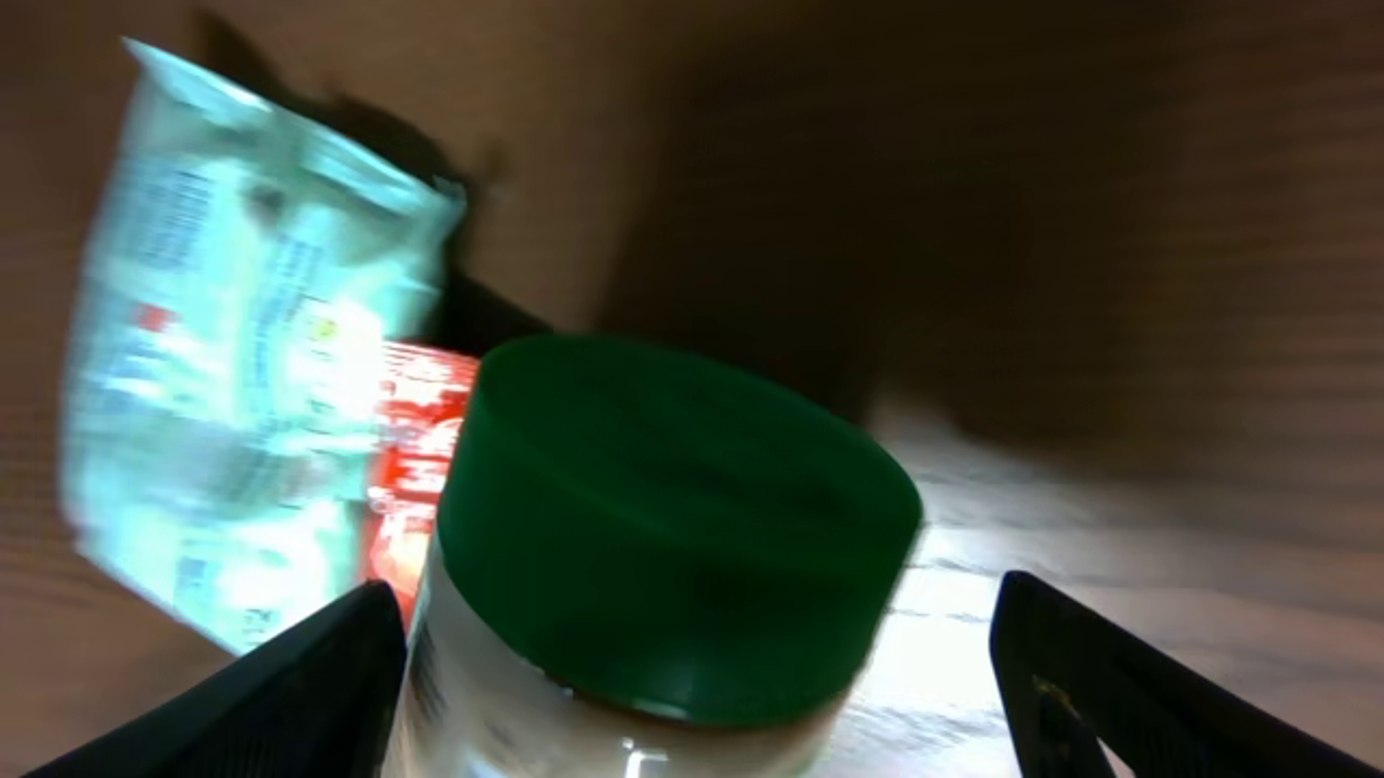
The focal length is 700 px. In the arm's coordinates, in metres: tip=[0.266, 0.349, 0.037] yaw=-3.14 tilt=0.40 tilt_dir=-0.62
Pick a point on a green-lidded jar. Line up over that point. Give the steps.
Green-lidded jar: at (589, 608)
Going straight down, the gripper lands at: (684, 643)
Offset right in the picture ≈ -0.004 m
Offset up in the picture ≈ 0.014 m
Picture right, in the arm's axes = (cos(yaw), sin(yaw)) = (cos(-3.14), sin(-3.14)) = (-1.000, -0.002)
Picture up, in the arm's axes = (-sin(yaw), cos(yaw)) = (0.002, -1.000)
Move = offset right * picture right + offset up * picture up = -0.004 * (-1.000, -0.002) + 0.014 * (0.002, -1.000) = (0.004, -0.014) m
Goal = tip + move = (0.266, 0.349) + (0.004, -0.014) = (0.270, 0.335) m
Distance to move = sqrt(0.004^2 + (-0.014)^2) = 0.015 m
Lined up before the move (within 0.02 m)? 0.015 < 0.02, so yes
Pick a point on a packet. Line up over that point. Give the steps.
Packet: at (267, 238)
Going straight down, the gripper lands at: (684, 643)
Offset right in the picture ≈ -0.093 m
Offset up in the picture ≈ 0.053 m
Picture right, in the arm's axes = (cos(yaw), sin(yaw)) = (cos(-3.14), sin(-3.14)) = (-1.000, -0.002)
Picture up, in the arm's axes = (-sin(yaw), cos(yaw)) = (0.002, -1.000)
Move = offset right * picture right + offset up * picture up = -0.093 * (-1.000, -0.002) + 0.053 * (0.002, -1.000) = (0.093, -0.053) m
Goal = tip + move = (0.266, 0.349) + (0.093, -0.053) = (0.359, 0.296) m
Distance to move = sqrt(0.093^2 + (-0.053)^2) = 0.107 m
Lined up before the move (within 0.02 m)? 0.107 >= 0.02, so no
